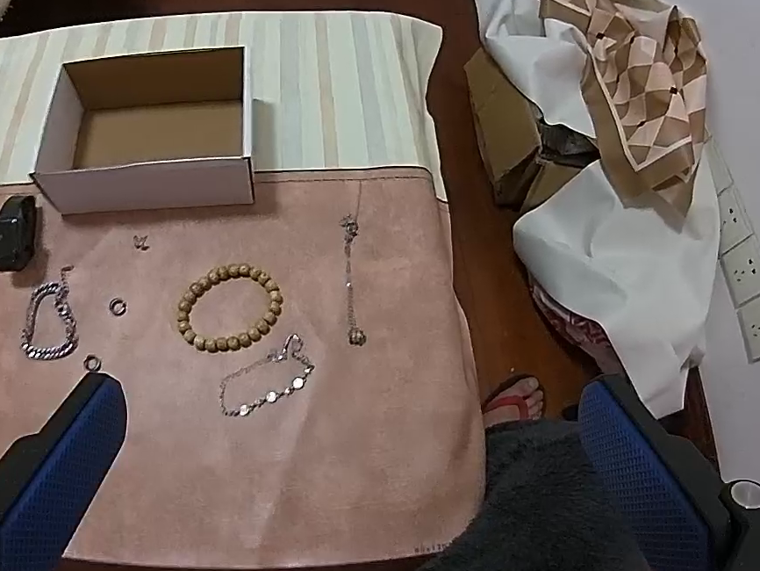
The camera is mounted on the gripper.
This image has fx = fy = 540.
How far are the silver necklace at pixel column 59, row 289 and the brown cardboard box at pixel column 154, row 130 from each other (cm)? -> 17.3 centimetres
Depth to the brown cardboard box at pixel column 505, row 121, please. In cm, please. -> 90.3 centimetres
